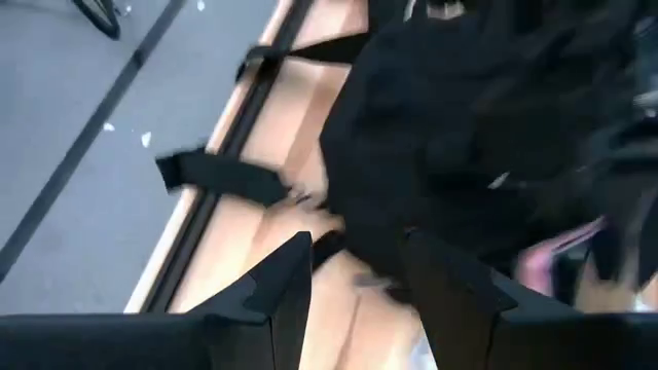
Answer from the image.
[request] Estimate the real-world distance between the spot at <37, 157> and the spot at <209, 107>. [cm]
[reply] approximately 70 centimetres
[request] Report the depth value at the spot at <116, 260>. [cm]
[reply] approximately 123 centimetres
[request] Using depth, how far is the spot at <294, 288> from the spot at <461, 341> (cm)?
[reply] approximately 4 centimetres
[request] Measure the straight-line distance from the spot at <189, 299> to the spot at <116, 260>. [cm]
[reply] approximately 111 centimetres
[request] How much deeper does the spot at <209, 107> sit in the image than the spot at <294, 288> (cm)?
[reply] approximately 137 centimetres
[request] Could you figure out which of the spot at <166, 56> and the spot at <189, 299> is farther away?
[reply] the spot at <166, 56>
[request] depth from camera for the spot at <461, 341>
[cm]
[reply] approximately 7 centimetres
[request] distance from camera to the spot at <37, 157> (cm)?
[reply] approximately 132 centimetres
